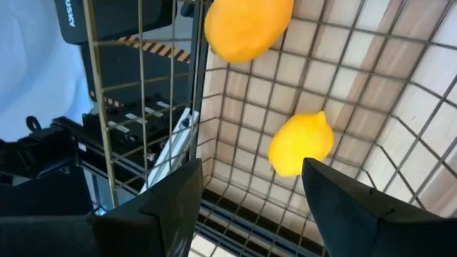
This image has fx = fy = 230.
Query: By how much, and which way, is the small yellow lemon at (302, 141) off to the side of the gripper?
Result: right 4.6cm
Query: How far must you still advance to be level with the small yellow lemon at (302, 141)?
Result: ~7.5cm
